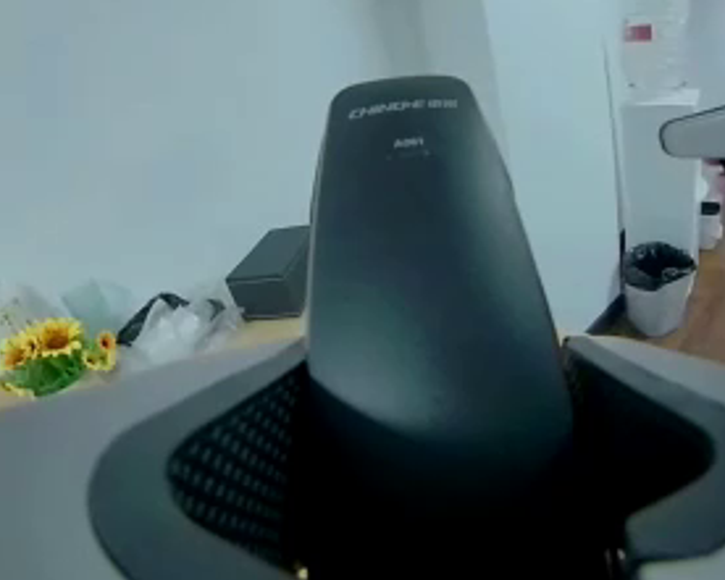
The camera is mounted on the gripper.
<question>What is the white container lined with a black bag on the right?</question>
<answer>It is a trash bin.</answer>
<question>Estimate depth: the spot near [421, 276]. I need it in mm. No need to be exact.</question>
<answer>approx. 103 mm</answer>
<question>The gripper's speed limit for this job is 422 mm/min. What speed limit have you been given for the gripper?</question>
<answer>The gripper's speed limit is 422 mm/min.</answer>
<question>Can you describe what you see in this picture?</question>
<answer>A large dark device with white lettering stands upright in the middle, with yellow sunflowers and crumpled plastic on the left and a lined bin beside a pale wall on the right.</answer>
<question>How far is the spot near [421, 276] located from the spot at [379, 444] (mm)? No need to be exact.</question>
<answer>approx. 42 mm</answer>
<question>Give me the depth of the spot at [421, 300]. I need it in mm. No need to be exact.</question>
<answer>approx. 102 mm</answer>
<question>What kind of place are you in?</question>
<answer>An indoor room with pale walls</answer>
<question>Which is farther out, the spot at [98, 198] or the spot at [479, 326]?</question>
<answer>the spot at [98, 198]</answer>
